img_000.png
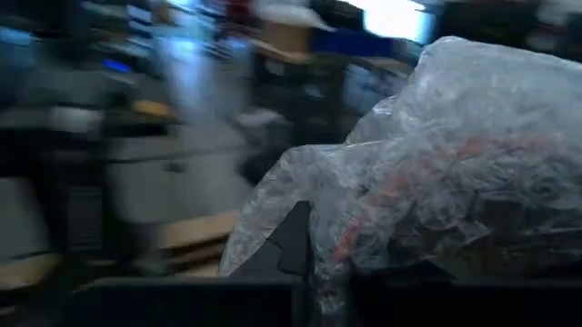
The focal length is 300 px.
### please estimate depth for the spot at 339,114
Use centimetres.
About 248 cm.

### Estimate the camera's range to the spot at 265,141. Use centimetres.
About 256 cm.

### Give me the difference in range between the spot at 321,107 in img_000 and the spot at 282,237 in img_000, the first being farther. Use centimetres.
About 237 cm.

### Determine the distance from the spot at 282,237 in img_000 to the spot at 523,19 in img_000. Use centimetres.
About 353 cm.

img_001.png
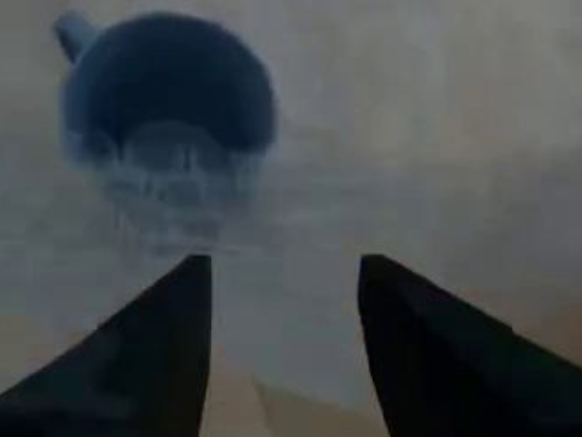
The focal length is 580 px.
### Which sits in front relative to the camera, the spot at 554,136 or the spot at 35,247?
The spot at 35,247.

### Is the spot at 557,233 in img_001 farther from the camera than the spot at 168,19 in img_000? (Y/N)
N.

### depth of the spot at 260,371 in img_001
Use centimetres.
About 31 cm.

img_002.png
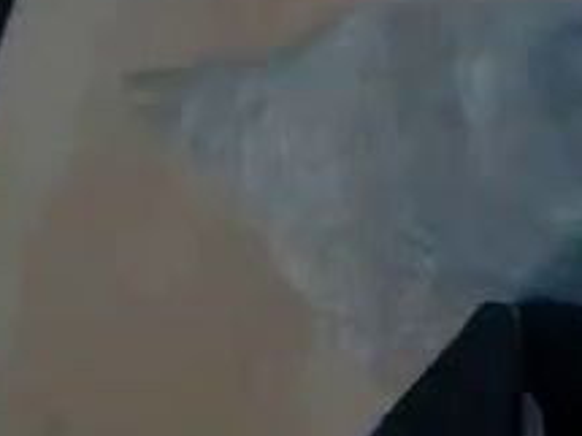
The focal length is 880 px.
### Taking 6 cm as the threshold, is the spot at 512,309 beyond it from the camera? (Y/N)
Y.

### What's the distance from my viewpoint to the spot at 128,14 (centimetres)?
About 24 cm.

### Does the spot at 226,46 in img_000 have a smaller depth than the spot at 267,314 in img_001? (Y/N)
N.

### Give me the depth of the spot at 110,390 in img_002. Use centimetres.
About 25 cm.

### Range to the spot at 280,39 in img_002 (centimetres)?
About 22 cm.

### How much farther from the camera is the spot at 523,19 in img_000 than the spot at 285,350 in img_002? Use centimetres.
239 cm.

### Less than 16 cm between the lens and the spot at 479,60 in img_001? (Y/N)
N.

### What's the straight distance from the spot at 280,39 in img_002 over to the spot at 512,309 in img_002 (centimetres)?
About 13 cm.

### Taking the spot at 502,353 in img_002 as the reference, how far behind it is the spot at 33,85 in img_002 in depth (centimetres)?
About 16 cm.

